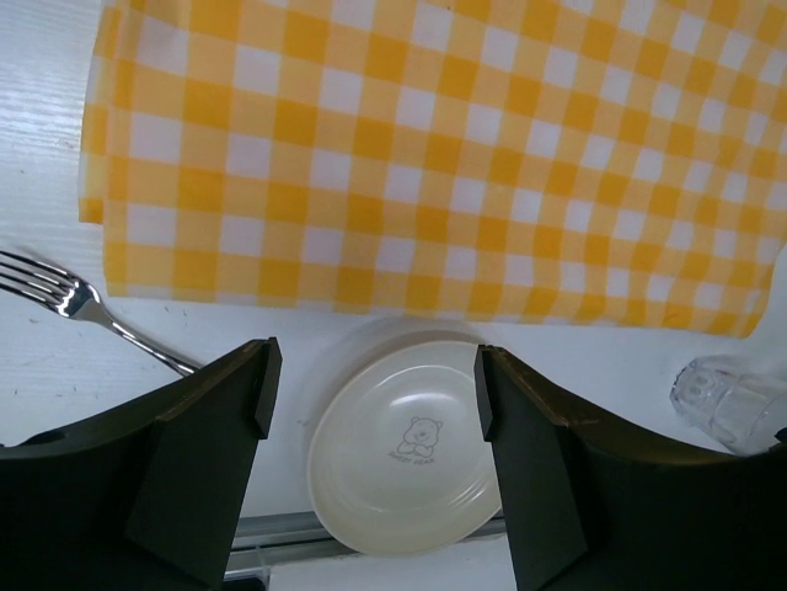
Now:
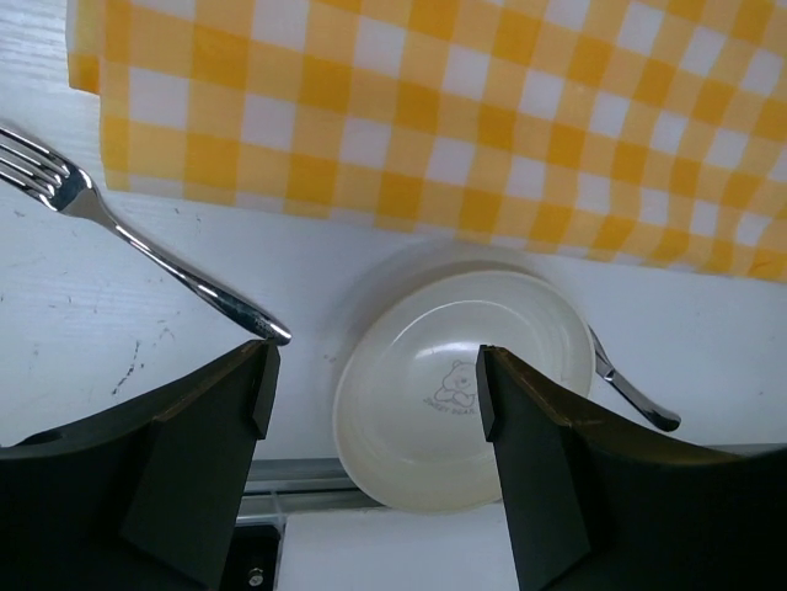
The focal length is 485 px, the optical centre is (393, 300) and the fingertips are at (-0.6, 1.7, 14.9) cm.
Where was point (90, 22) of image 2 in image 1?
[97, 174]
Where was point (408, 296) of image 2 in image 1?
[370, 365]
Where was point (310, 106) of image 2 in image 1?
[275, 221]
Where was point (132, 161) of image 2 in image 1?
[129, 274]
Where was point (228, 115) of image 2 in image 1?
[208, 233]
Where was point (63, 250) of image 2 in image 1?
[70, 348]
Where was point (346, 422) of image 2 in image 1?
[319, 476]
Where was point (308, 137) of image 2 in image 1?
[274, 245]
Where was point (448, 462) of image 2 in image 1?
[413, 508]
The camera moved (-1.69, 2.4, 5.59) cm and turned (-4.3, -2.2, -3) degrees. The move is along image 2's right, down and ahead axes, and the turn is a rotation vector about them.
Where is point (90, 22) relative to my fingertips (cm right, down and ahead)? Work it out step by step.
Match in image 1: (97, 174)
Lens distortion: small
Without the rotation = (97, 174) rotated by (4.3, 2.2, 3) degrees = (123, 123)
Shift in y = 123 - 22 = 101 px
Pixels from centre = 123 - 300 = -177 px
Depth = (focal length × move down - pixels from centre × move ahead) / shift = (485 × 2.4 - (-177) × 5.59) / 101 = (1164 - (-989.43)) / 101 = 2153.43 / 101 = 21.3 cm
Right of the camera ≈ -13.5 cm
Down from the camera ≈ -12.3 cm
From the fingertips = (right, down, depth) - fingertips = (-13.5, -12.3, 21.3) - (-0.6, 1.7, 14.9) = (-12.9, -14.0, 6.4) cm
Is that point where the fingertips would close? no
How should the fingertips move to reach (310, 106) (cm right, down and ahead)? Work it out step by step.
Match in image 1: (275, 221)
Lens distortion: small
Without the rotation = (275, 221) rotated by (4.3, 2.2, 3) degrees = (298, 178)
Shift in y = 178 - 106 = 72 px
Pixels from centre = 178 - 300 = -122 px
Depth = (focal length × move down - pixels from centre × move ahead) / shift = (485 × 2.4 - (-122) × 5.59) / 72 = (1164 - (-681.98)) / 72 = 1845.98 / 72 = 25.6 cm
Right of the camera = (x - centre x) × depth / focal length = (310 - 393) × 25.6 / 485 = -4.4 cm
Down from the camera = (y - centre y) × depth / focal length = (106 - 300) × 25.6 / 485 = -10.2 cm
From the fingertips = (right, down, depth) - fingertips = (-4.4, -10.2, 25.6) - (-0.6, 1.7, 14.9) = (-3.8, -11.9, 10.7) cm
Is that point where the fingertips would close? no
